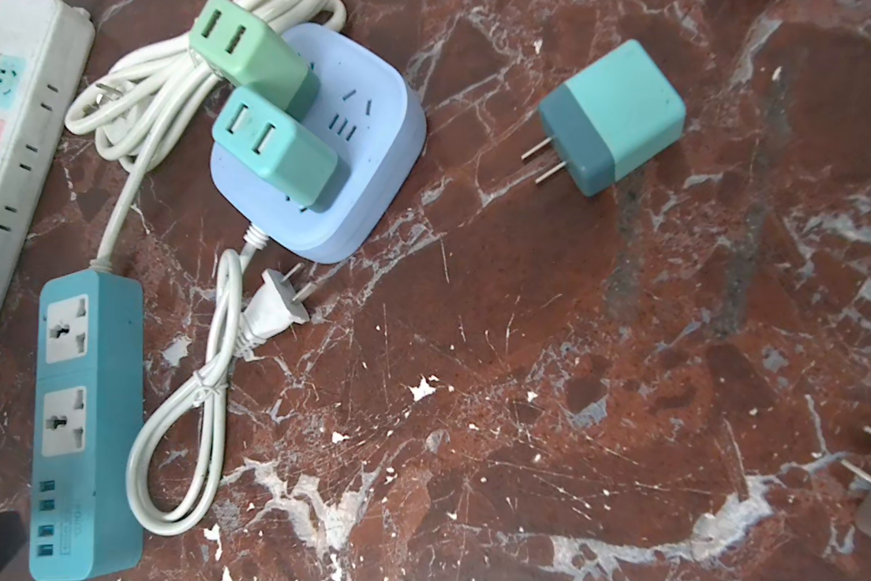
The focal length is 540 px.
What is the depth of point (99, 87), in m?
0.32
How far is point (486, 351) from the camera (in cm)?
24.8
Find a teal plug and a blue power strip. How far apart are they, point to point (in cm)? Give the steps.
Teal plug: at (612, 117), depth ≈ 21.5 cm
Blue power strip: at (86, 531), depth ≈ 28.1 cm
Offset across the image ≈ 31.1 cm
Depth offset = 28.1 − 21.5 = 6.6 cm
Straight-line distance = √(offset across the image² + depth offset²) = √(31.1² + 6.6²) = 31.8 cm
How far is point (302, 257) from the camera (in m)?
0.29
